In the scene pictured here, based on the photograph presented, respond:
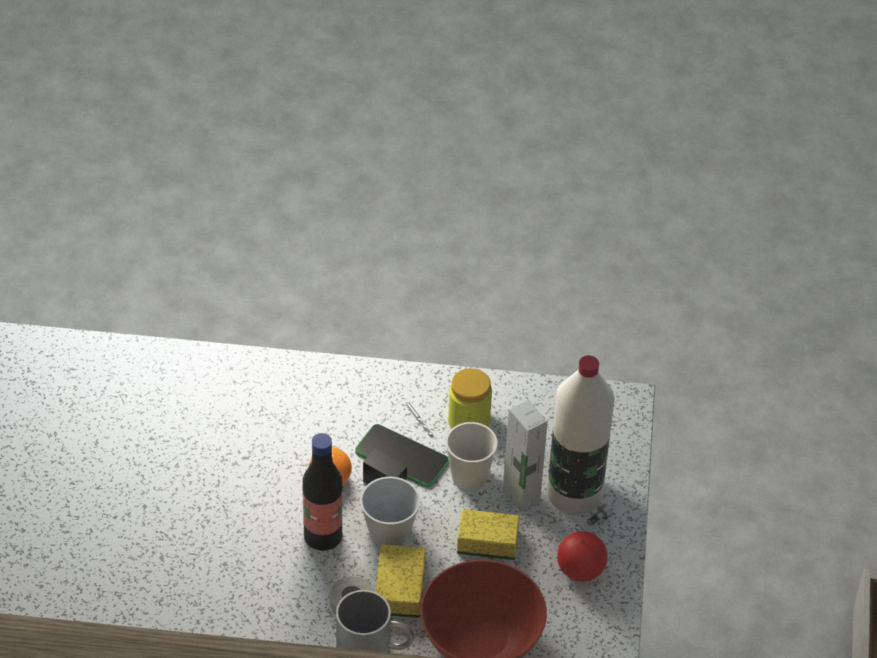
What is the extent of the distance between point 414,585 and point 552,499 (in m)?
0.288

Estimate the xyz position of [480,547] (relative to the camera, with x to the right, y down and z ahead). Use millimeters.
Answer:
(64, 336, 3734)

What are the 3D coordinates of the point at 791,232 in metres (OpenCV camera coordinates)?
(0.741, -0.203, 5.109)

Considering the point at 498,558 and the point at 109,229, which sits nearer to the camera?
the point at 498,558

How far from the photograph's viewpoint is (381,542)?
3750 millimetres

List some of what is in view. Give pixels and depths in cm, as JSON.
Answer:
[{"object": "sponge", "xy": [487, 534], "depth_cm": 372.9}, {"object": "cup", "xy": [471, 454], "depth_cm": 385.6}]

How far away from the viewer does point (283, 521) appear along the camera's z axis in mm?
3785

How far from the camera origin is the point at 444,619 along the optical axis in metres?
3.652

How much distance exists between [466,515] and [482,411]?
0.637ft

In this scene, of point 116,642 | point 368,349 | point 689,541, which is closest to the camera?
point 116,642

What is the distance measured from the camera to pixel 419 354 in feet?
15.930

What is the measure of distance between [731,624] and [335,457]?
1.009 m

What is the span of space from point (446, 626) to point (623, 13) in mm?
2276

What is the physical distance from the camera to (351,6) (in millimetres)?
5549

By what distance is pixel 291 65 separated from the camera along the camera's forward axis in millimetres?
5413

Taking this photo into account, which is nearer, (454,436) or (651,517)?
(454,436)

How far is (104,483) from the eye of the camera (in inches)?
150.61

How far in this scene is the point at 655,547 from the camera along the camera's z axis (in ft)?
14.934
